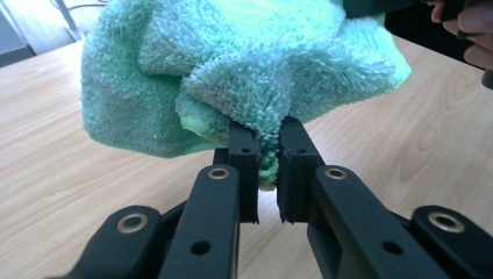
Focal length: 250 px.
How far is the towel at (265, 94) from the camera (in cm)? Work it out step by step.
Real size ~ 12.7 cm
Endpoints: (81, 94), (377, 94)
Size in the image = 377 - 81 = 296 px
Depth = focal length * real size / size in the image = 250 * 12.7 / 296 = 10.7 cm
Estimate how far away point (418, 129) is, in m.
0.313
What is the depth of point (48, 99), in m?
0.333
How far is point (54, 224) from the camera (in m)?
0.228
